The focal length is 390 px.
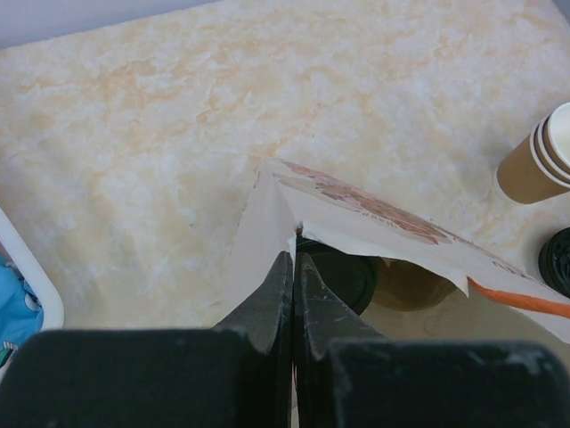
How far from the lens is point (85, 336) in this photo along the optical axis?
0.034 m

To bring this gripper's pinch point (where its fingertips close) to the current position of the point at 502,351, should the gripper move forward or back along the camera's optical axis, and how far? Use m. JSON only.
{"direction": "back", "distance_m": 0.117}

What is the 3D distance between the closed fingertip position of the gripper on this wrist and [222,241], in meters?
0.297

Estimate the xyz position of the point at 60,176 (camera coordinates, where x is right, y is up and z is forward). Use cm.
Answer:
(-25.8, 4.3, 44.5)

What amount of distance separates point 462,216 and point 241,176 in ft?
0.907

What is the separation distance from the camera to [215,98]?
49.5 centimetres

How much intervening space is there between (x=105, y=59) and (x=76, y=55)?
0.037m

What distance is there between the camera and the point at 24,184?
1.440 feet

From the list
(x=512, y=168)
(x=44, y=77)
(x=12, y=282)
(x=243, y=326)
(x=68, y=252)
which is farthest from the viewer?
(x=44, y=77)

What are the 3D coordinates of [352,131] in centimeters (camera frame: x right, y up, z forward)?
(8.7, 10.7, 49.6)

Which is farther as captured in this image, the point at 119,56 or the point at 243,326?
the point at 119,56

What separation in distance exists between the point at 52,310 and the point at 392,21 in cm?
55.8

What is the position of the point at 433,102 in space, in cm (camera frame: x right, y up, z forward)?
(20.4, 15.4, 52.2)

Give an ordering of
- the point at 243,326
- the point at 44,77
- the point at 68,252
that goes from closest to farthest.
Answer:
the point at 243,326
the point at 68,252
the point at 44,77

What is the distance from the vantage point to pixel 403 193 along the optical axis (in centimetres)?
47.5

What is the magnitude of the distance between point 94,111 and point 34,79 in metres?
0.089

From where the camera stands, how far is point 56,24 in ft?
1.633

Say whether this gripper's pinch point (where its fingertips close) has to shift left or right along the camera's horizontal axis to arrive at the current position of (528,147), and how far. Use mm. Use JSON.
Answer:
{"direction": "right", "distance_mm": 262}

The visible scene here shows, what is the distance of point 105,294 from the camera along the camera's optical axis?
0.408m

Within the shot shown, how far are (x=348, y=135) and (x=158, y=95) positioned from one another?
9.69 inches

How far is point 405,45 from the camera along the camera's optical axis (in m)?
0.549

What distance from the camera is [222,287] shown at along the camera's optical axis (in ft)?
1.379

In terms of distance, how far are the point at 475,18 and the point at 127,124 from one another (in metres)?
0.531

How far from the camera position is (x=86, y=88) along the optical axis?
19.06 inches

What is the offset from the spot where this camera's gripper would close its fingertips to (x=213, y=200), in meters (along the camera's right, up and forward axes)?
(-0.087, 0.035, 0.302)

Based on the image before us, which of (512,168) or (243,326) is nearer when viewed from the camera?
(243,326)
